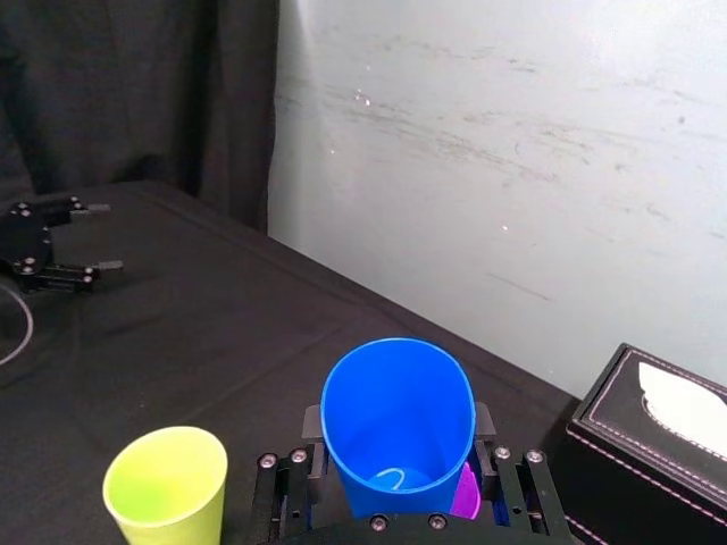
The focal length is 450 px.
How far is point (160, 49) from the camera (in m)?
0.75
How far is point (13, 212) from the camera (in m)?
0.39
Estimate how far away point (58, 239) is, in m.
0.63
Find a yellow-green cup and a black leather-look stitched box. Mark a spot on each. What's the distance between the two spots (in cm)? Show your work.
Yellow-green cup: at (165, 481), depth ≈ 27.8 cm
Black leather-look stitched box: at (640, 485), depth ≈ 27.7 cm
Offset in the image plane ≈ 29.7 cm
Depth offset = 27.8 - 27.7 = 0.1 cm
Total distance = √(offset in the image plane² + depth offset²) = √(29.7² + 0.1²) = 29.7 cm
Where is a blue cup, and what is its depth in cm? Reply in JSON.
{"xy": [398, 403], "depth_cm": 19.0}
